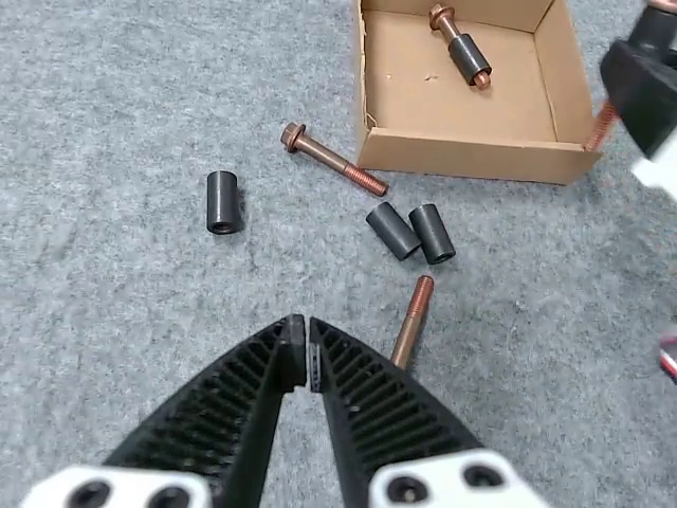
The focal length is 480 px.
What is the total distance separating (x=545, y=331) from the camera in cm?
27.7

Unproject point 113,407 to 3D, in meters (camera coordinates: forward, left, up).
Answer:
(0.237, 0.104, -0.079)

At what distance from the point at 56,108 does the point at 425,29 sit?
264mm

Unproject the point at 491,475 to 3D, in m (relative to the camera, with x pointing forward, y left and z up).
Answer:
(0.076, -0.026, -0.036)

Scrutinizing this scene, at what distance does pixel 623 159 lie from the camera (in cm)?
33.4

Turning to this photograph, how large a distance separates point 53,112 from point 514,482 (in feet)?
1.086

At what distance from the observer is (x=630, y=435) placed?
0.259 m

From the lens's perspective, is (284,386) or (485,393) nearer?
(284,386)

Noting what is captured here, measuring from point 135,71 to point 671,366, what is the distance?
378 millimetres

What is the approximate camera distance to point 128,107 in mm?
313

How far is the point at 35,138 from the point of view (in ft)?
0.976

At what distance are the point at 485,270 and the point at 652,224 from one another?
0.404ft

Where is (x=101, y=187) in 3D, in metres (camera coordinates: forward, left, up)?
(0.287, 0.133, 0.036)

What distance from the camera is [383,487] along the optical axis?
7.3cm

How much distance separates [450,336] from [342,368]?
17.1 centimetres

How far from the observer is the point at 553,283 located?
0.290 meters

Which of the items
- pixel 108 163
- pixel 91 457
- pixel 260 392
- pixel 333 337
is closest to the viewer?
pixel 260 392

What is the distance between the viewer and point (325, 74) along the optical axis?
13.26 inches

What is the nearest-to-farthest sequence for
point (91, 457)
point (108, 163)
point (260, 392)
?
point (260, 392) < point (91, 457) < point (108, 163)

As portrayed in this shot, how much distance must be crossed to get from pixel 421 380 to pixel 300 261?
93mm

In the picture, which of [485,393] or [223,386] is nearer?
[223,386]

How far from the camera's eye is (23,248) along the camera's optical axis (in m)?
0.268
